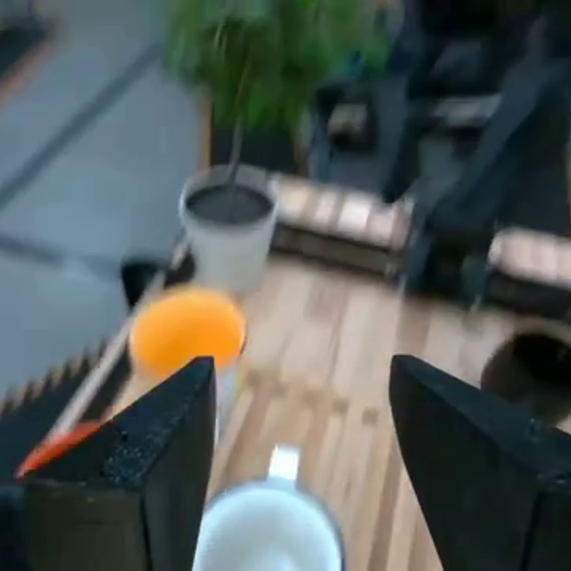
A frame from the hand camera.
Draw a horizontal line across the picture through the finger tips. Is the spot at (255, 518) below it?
yes

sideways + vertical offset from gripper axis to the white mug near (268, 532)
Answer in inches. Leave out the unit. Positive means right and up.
[-0.2, -6.4]

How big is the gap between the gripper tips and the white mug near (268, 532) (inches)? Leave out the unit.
8.0

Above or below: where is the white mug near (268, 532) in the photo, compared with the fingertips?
below

